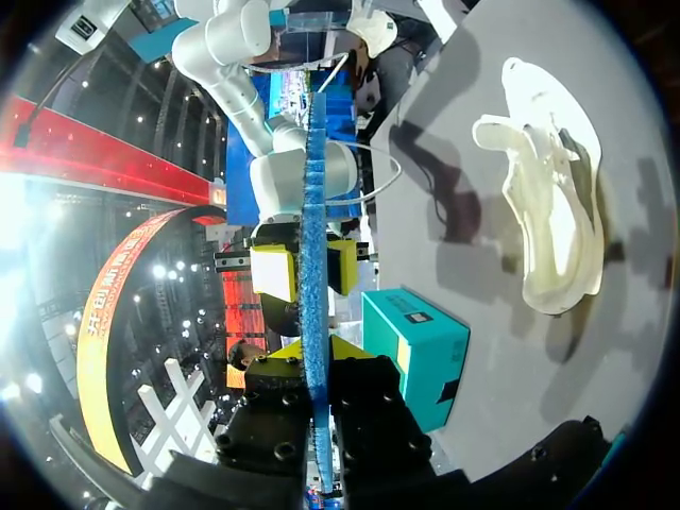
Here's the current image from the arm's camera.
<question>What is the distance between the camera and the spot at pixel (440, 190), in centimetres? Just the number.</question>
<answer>46.0</answer>
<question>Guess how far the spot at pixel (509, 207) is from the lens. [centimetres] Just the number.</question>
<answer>26.2</answer>
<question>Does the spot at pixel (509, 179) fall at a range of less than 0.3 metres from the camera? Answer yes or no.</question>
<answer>Yes</answer>
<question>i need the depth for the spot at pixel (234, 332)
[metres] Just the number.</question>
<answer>6.724</answer>
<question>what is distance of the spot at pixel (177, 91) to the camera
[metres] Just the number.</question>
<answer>3.949</answer>
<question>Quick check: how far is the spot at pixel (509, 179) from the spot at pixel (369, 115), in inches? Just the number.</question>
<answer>130.5</answer>
